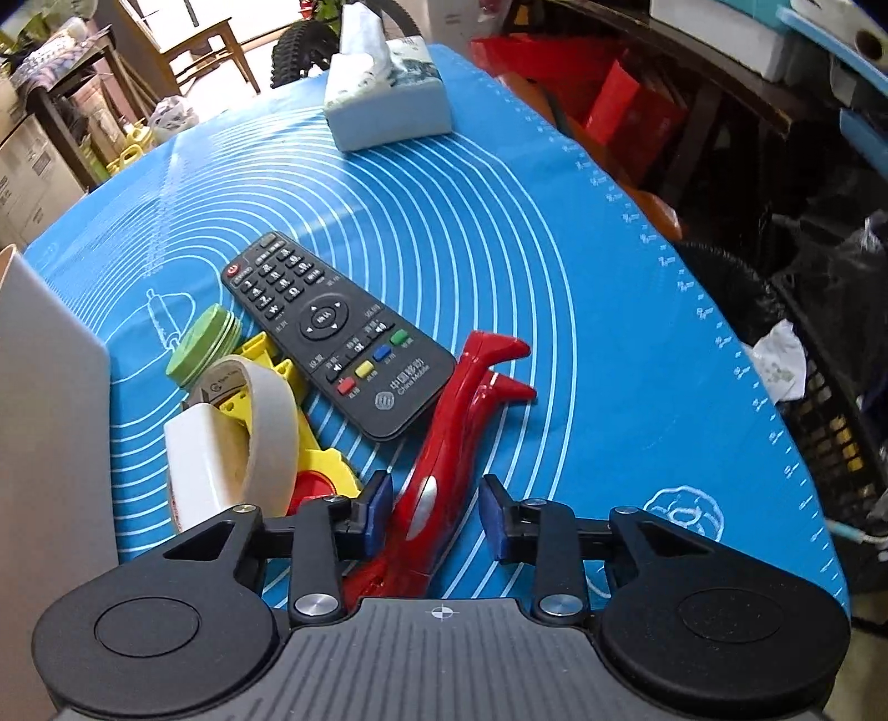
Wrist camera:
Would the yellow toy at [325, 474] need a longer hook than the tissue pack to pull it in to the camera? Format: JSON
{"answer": "no"}
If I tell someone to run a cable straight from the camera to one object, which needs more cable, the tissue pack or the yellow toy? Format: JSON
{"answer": "the tissue pack"}
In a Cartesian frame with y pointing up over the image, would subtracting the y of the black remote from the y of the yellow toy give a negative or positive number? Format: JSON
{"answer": "negative"}
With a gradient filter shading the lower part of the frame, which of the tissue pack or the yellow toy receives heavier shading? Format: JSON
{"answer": "the yellow toy"}
